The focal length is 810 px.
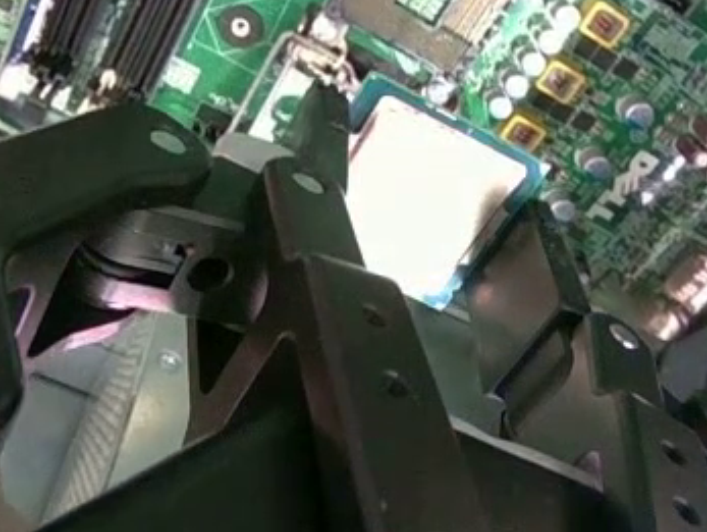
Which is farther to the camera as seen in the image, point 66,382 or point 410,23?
point 66,382

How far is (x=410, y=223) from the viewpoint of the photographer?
151 millimetres

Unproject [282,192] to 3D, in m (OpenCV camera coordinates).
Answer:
(-0.009, -0.010, 0.108)

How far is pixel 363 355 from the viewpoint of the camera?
0.082 metres

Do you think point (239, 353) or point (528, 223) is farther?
point (528, 223)

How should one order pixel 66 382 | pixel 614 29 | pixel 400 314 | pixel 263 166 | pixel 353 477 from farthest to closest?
pixel 66 382, pixel 614 29, pixel 263 166, pixel 400 314, pixel 353 477

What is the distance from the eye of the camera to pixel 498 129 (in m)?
0.227

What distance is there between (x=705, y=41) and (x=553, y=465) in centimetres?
16.7

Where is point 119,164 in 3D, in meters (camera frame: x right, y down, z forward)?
(-0.029, -0.012, 0.098)

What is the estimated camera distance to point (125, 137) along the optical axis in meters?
0.103

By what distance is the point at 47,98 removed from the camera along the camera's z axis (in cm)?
20.8

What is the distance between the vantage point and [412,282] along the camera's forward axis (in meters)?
0.158

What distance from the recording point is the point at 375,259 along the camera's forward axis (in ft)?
0.508

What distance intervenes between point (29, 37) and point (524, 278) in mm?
133

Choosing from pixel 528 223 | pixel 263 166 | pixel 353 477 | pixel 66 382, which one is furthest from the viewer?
pixel 66 382

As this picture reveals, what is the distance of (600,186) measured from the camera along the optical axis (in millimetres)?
243

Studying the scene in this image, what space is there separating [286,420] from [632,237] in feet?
0.655

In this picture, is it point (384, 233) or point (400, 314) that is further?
point (384, 233)

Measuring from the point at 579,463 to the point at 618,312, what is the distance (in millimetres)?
177

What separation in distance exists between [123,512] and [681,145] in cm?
20.8

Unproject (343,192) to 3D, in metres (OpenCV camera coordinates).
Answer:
(-0.001, -0.011, 0.118)

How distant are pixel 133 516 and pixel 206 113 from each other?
17.8 cm

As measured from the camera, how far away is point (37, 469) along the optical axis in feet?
0.900
